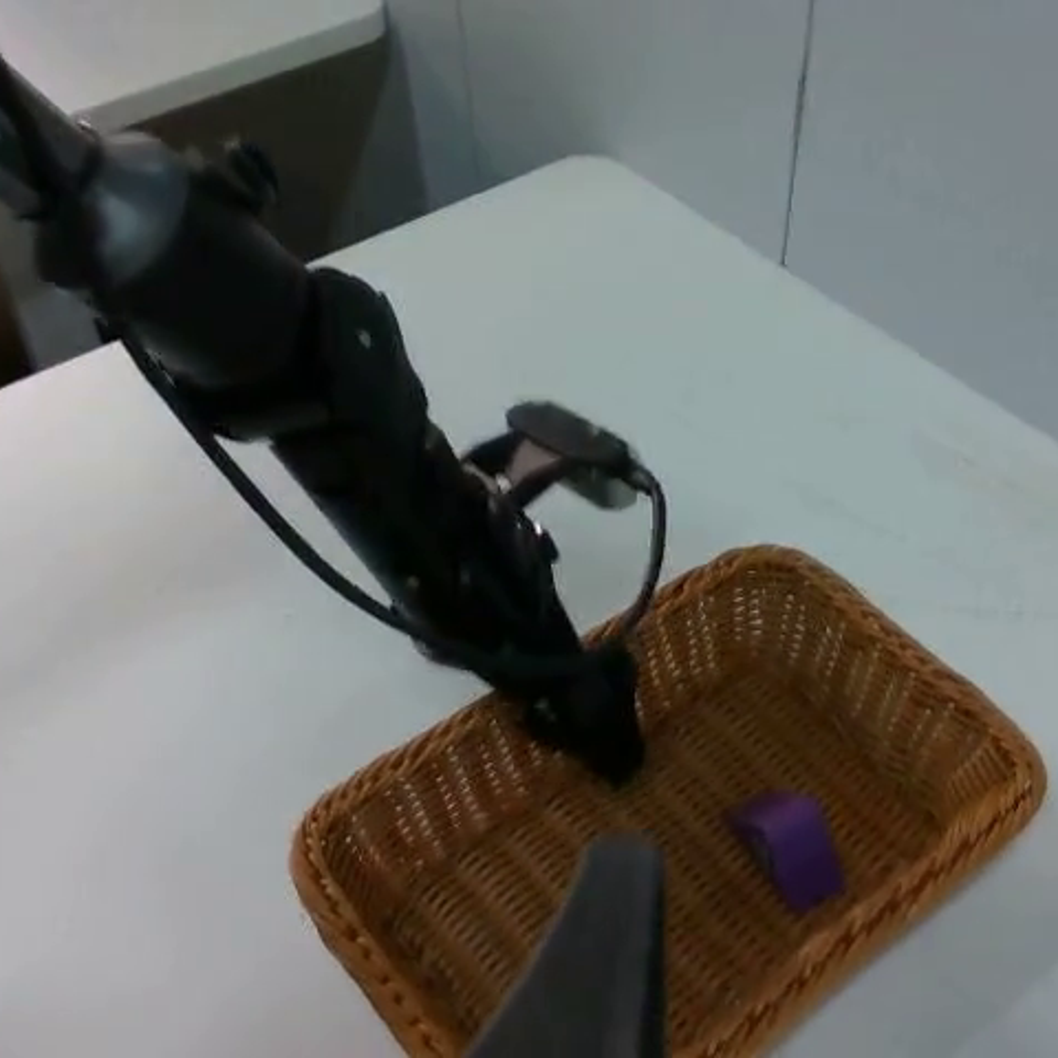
> For my lab report, what is the width of the block? I need it in centimeters. Number only.
3.5
> how long is the block
I need it in centimeters. Number only.
5.5
> Find the distance between the basket and the camera. I need it in centimeters. Number only.
61.1
